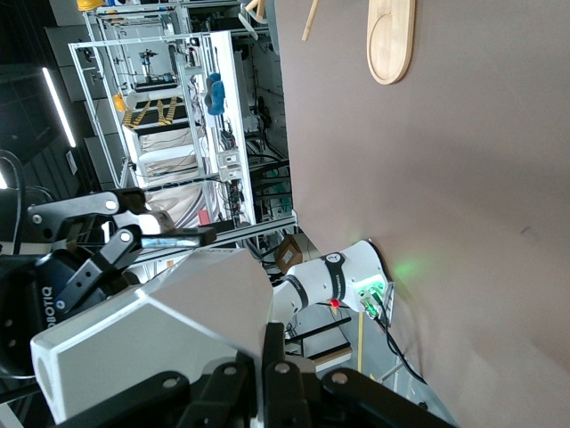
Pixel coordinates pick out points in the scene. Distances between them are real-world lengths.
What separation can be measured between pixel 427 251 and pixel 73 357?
708 millimetres

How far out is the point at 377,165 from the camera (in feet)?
2.782

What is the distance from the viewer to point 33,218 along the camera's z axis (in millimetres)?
230

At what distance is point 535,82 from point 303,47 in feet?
2.658

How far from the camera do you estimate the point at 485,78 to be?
0.505 m

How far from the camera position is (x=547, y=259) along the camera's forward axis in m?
0.478

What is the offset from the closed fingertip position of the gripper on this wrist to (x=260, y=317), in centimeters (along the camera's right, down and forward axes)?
(-0.1, -1.3, -0.7)

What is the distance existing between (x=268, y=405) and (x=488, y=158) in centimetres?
56.0

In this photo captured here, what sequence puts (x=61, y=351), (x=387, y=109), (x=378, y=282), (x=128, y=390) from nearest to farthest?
(x=128, y=390) → (x=61, y=351) → (x=387, y=109) → (x=378, y=282)

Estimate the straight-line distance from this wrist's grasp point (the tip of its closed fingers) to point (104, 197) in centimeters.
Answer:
14.0

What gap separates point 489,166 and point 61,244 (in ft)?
1.861

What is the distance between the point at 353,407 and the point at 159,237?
16.2cm

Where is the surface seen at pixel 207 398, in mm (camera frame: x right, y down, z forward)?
(-23, 52, 98)

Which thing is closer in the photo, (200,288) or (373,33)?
(200,288)

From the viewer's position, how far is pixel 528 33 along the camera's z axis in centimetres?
43.4

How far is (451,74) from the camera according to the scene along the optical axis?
0.563m

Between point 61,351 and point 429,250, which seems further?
point 429,250

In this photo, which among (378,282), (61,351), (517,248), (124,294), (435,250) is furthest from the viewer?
(378,282)

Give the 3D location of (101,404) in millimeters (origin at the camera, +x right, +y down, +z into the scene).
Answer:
(-54, 55, 99)

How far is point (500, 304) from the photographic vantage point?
22.63 inches

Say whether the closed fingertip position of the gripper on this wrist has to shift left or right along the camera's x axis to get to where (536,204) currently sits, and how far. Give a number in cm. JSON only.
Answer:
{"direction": "right", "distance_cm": 35.7}

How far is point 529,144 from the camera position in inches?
18.29

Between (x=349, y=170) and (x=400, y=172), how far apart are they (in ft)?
0.802

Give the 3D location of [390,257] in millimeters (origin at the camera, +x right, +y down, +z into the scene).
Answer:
(266, 108, 887)

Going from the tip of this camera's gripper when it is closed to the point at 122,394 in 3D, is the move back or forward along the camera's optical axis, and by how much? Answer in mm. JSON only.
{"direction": "back", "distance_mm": 60}

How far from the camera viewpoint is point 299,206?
1547mm

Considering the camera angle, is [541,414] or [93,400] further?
[541,414]
